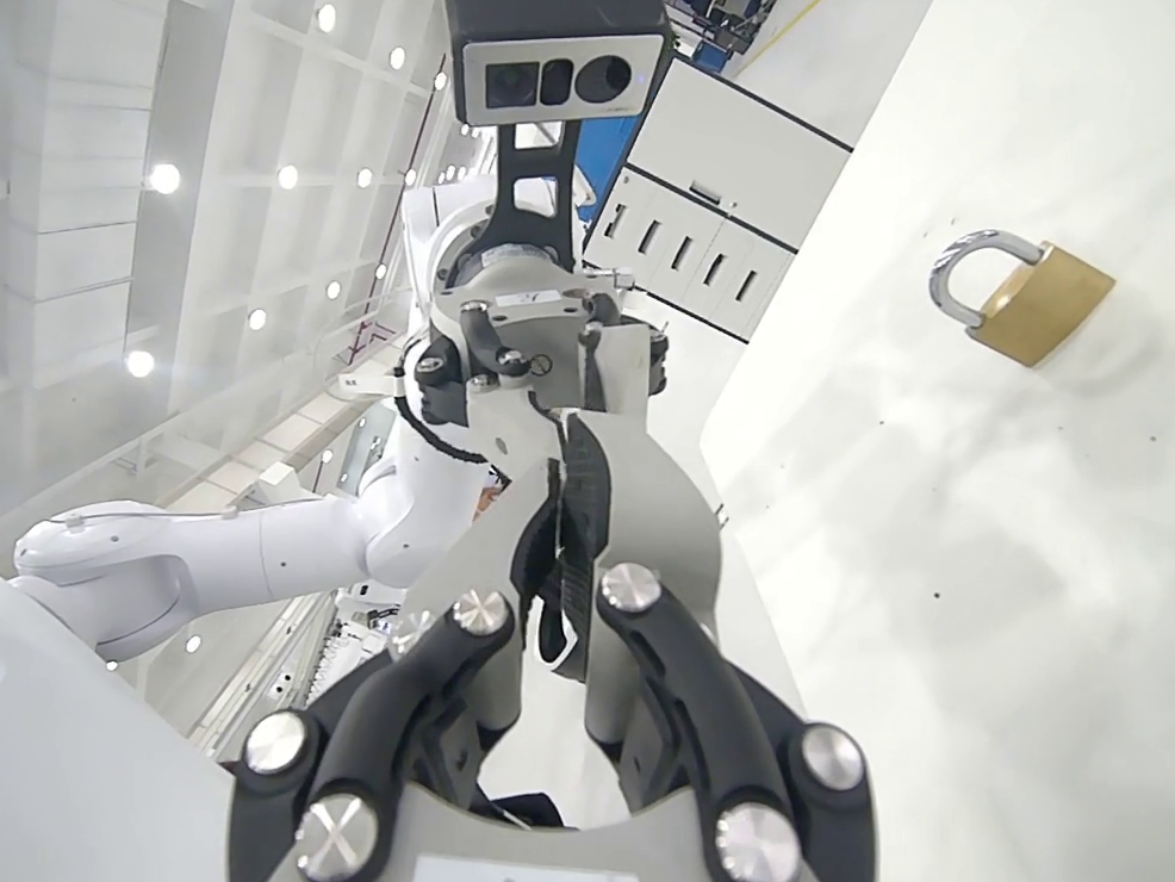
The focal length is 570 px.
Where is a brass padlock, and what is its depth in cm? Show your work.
Location: (1044, 300)
Endpoints: (984, 344), (1039, 245)
Size in pixels = √((1039 - 984)² + (344 - 245)²) = 113 px
Physical size ≈ 4.6 cm
Depth = focal length · physical size / size in pixels = 570 · 4.6 / 113 = 23.2 cm
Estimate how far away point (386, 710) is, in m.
0.08
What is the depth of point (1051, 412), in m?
0.24
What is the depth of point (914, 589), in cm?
27.9
